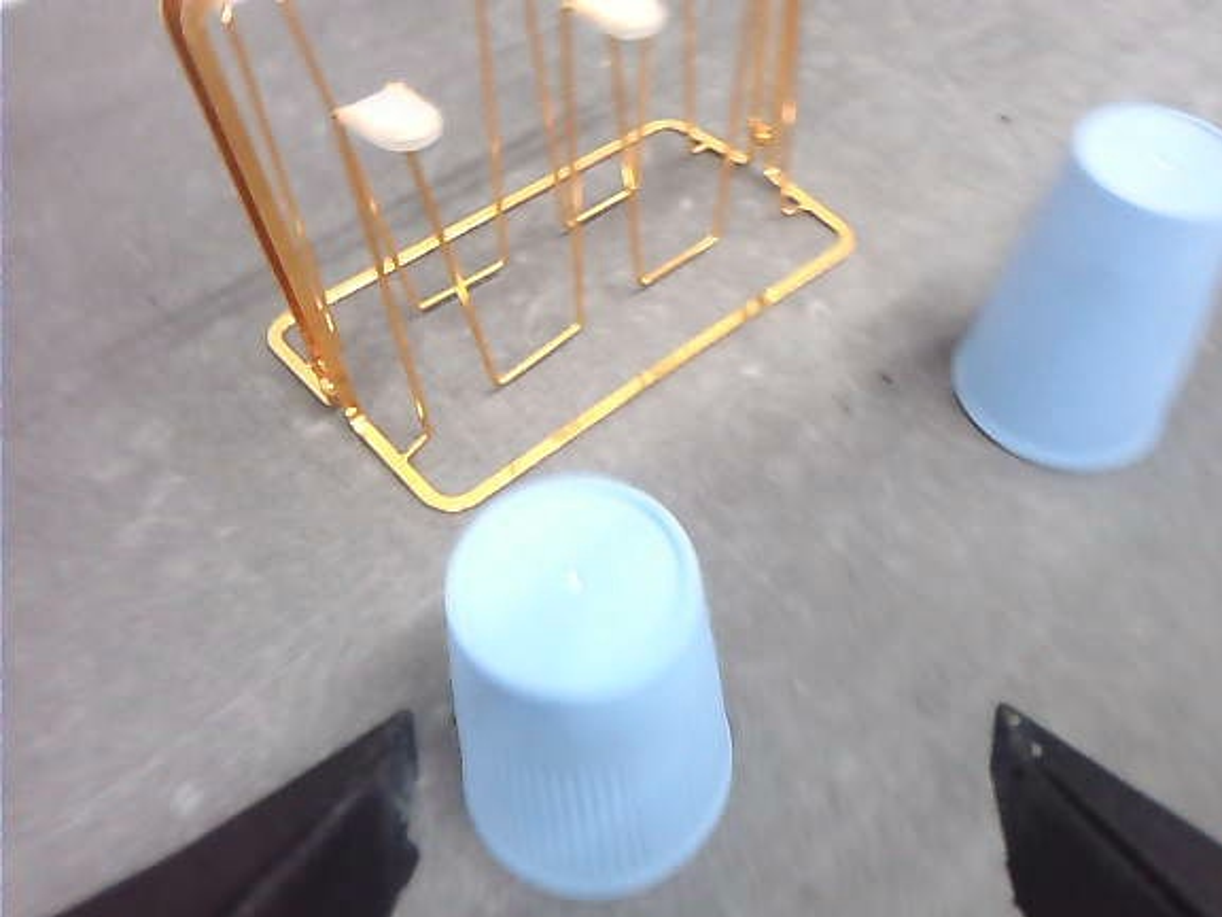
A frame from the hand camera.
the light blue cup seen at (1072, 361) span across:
7.1 cm.
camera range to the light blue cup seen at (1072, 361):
34.3 cm.
